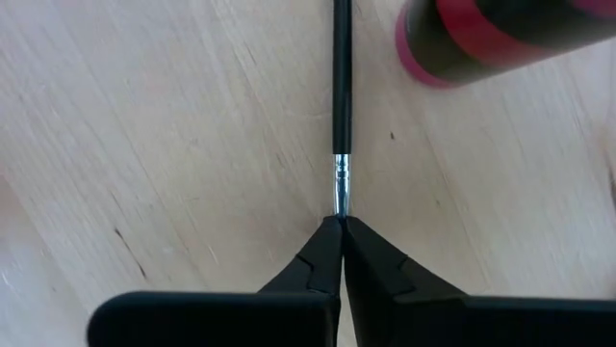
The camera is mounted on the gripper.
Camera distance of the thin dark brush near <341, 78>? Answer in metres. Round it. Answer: Its depth is about 0.09m.
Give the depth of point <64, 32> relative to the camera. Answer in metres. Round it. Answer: Approximately 0.08m.
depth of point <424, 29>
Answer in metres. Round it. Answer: About 0.07m from the camera.
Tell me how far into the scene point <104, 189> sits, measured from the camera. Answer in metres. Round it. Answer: 0.09m or so.
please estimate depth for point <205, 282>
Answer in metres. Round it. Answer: Its depth is about 0.10m.
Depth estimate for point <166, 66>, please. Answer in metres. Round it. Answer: Roughly 0.09m from the viewpoint.
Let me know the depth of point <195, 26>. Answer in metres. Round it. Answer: 0.08m from the camera.
